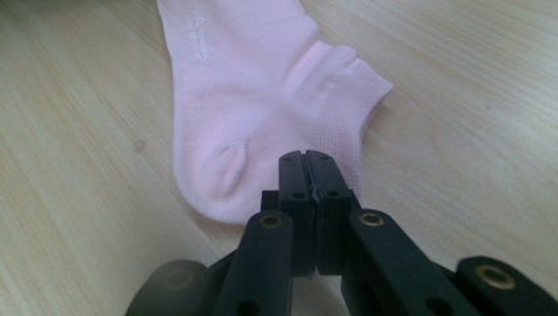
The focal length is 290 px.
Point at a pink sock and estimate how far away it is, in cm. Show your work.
Pixel: (278, 92)
Opposite edges: (175, 113), (385, 93)
Apparent span = sqrt((385 - 175)^2 + (113 - 93)^2) = 211 px
Actual span: about 8.8 cm
Depth = focal length * actual span / apparent span = 290 * 8.8 / 211 = 12.1 cm
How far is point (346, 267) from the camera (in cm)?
7.1
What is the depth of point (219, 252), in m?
0.105
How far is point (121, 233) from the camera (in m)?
0.109
